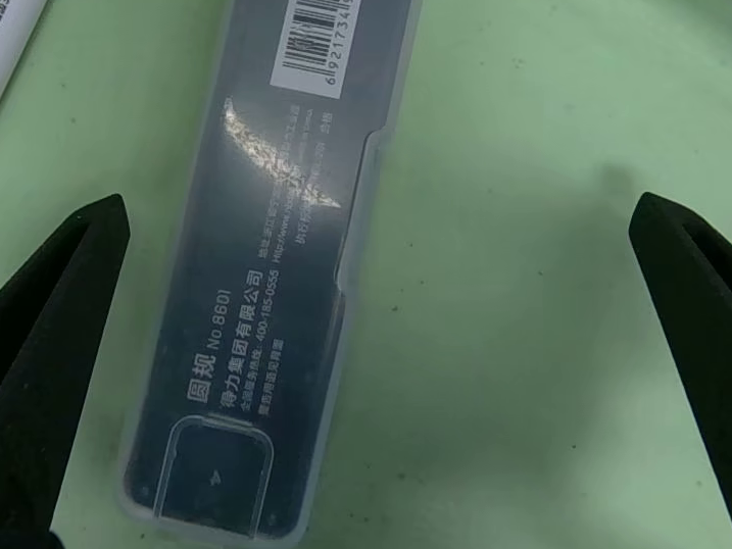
Seen from the camera, the case at x=274, y=219 lies at a depth of 12.2 cm.
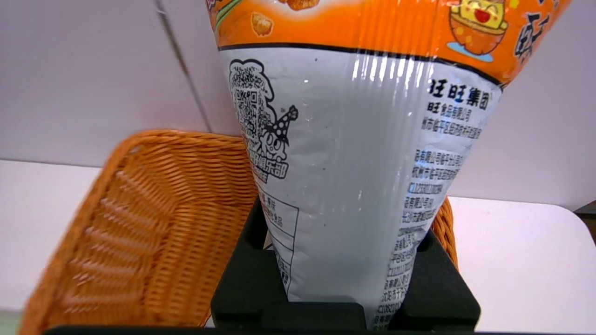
Seen from the camera, the spot at x=102, y=214 lies at a depth of 25.0 cm.
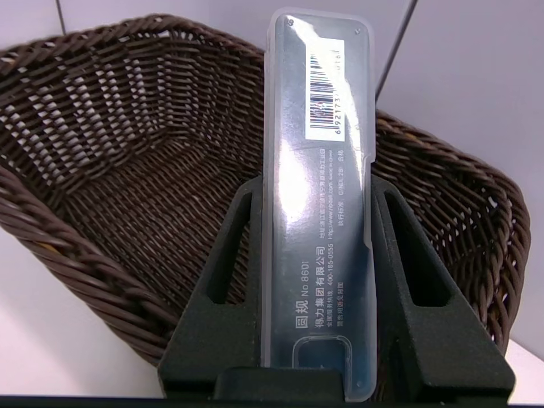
Seen from the camera, the dark brown wicker basket at x=85, y=169 lies at a depth of 29.9 cm.
